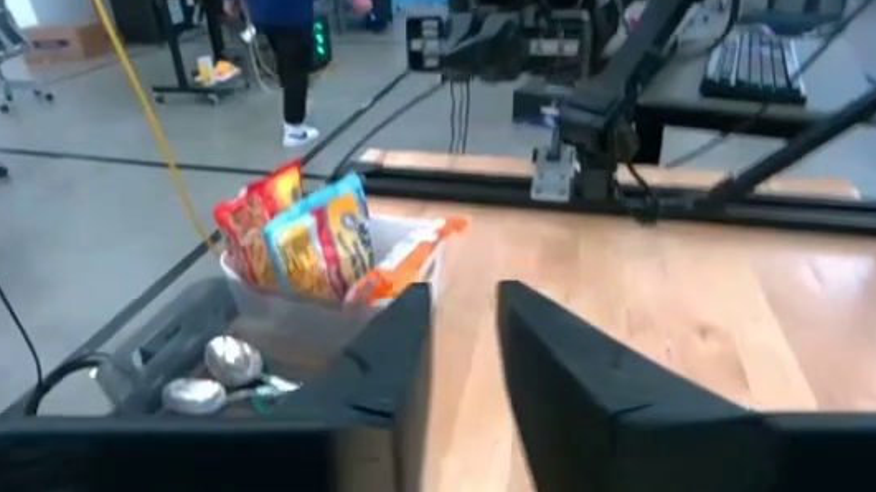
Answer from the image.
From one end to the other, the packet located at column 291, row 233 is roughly 0.077 metres.
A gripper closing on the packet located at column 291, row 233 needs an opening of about 0.043 metres.
